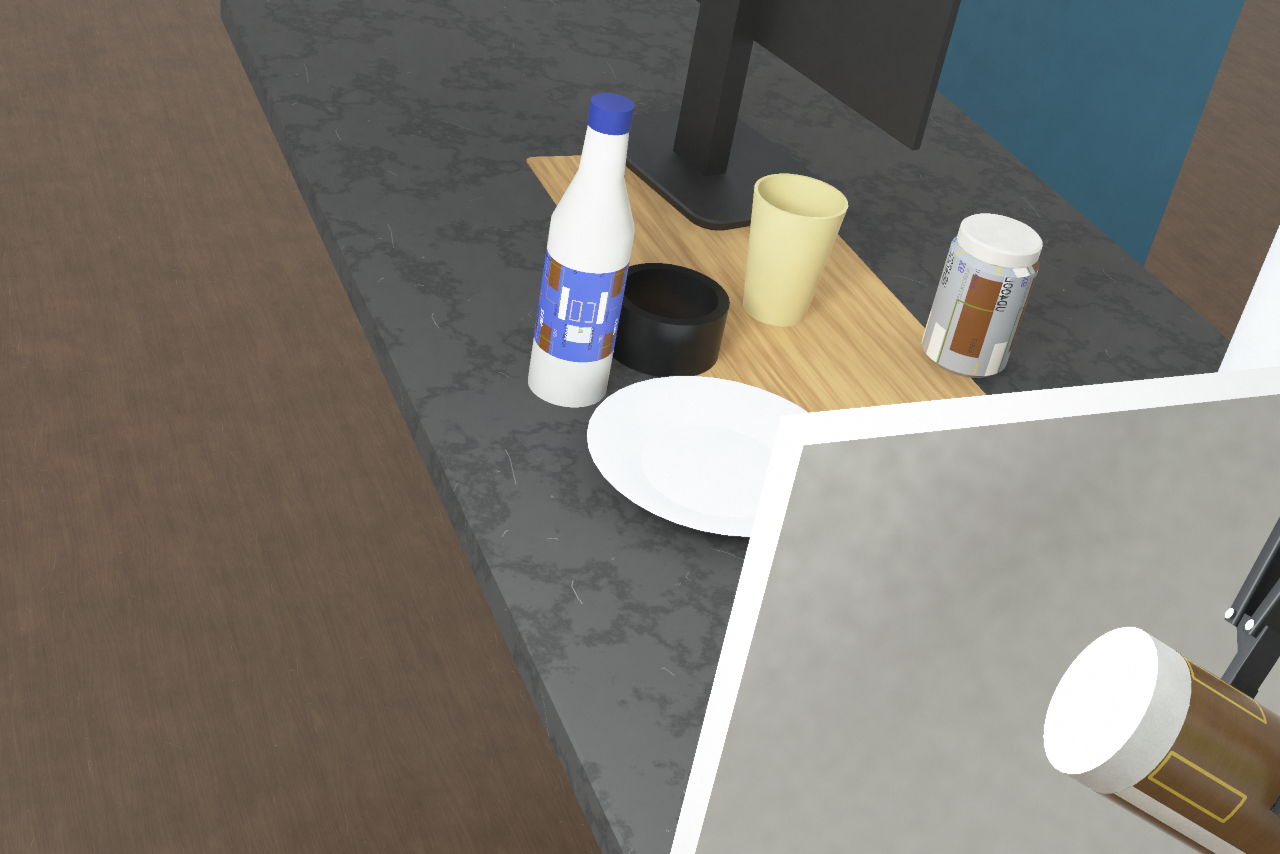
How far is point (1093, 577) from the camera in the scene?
0.760m

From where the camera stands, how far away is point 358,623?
2.132 meters

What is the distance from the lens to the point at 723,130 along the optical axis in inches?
60.43

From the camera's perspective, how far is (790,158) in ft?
5.312

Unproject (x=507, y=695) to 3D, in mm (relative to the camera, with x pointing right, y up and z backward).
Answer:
(-166, -337, -2068)

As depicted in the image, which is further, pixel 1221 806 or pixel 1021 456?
pixel 1021 456

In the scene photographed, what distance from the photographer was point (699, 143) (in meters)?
1.551

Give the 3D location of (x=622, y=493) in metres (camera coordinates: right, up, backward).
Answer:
(-0.012, -0.045, -1.109)

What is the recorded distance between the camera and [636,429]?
1195 millimetres

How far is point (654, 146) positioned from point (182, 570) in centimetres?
95.5

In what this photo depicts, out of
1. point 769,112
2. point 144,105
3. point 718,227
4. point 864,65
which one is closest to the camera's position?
point 864,65

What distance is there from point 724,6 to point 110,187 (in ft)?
5.901

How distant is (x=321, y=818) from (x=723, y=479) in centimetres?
90.4

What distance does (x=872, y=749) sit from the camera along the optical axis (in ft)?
2.542

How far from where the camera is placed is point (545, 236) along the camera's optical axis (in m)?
1.430

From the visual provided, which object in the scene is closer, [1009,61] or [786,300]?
[786,300]

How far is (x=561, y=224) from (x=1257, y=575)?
62.4cm
